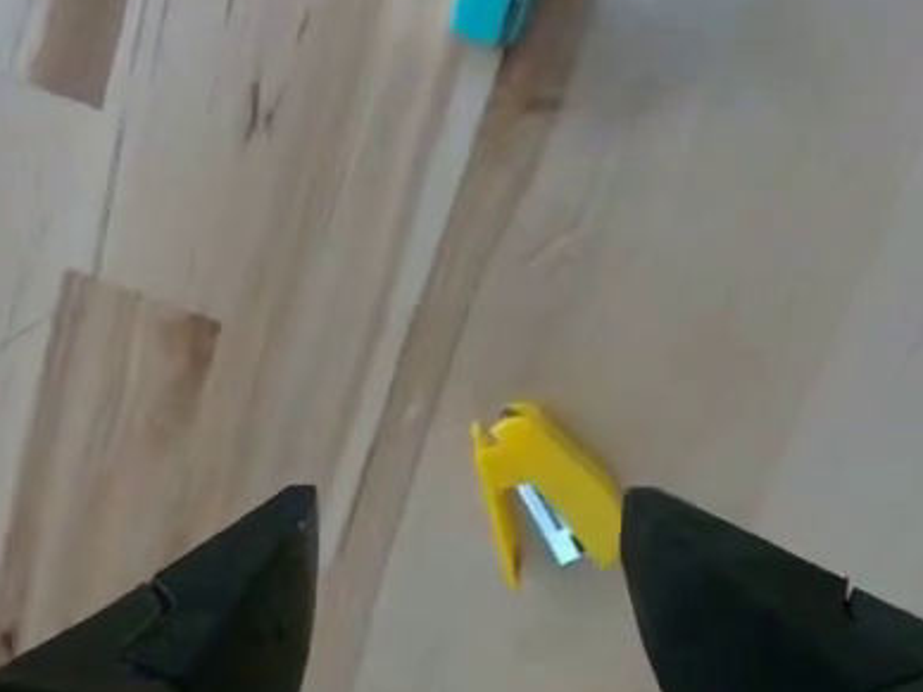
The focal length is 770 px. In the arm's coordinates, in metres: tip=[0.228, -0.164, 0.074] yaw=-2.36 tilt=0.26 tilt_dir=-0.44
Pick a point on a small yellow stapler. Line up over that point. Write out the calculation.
Small yellow stapler: pixel (543, 498)
Going straight down, the gripper lands at: (471, 449)
Error right in the image ≈ 0.017 m
Error up in the image ≈ -0.011 m
Image right, in the arm's axes = (cos(yaw), sin(yaw)) = (cos(-2.36), sin(-2.36)) = (-0.710, -0.704)
Image up, in the arm's axes = (-sin(yaw), cos(yaw)) = (0.704, -0.710)
Move = error right × image right + error up × image up = 0.017 × (-0.710, -0.704) + (-0.011) × (0.704, -0.710) = (-0.020, -0.004) m
Target = tip + move = (0.228, -0.164) + (-0.020, -0.004) = (0.208, -0.168) m
Length of the move = √((-0.020)² + (-0.004)²) = 0.02040 m
Lined up to begin with (within 0.02 m)? 0.02040 ≥ 0.02, so no
